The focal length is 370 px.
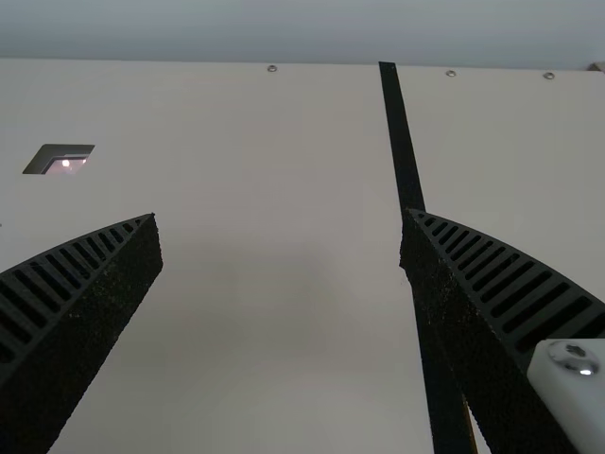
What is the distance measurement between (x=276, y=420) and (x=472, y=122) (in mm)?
395

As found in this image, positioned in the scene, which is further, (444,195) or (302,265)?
(444,195)

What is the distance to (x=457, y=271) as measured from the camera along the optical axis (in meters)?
0.090

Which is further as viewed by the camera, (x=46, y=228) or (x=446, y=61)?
(x=446, y=61)

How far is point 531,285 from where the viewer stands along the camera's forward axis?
0.081m

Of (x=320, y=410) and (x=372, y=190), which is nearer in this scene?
(x=320, y=410)

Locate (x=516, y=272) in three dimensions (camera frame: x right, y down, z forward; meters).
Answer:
(0.049, 0.011, 0.084)

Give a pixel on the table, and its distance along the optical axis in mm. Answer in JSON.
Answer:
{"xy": [235, 113], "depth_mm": 464}

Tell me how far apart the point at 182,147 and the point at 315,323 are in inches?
10.21

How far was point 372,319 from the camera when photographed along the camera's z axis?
0.956 feet

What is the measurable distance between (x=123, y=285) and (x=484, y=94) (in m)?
0.519

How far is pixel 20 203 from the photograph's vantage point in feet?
1.221

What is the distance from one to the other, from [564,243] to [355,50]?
1.338 ft

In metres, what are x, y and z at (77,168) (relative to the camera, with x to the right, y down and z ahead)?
(-0.248, -0.064, 0.406)

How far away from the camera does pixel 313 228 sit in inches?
13.71

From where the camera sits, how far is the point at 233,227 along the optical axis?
35.0 centimetres

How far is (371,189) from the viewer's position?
379mm

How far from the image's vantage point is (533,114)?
460 millimetres
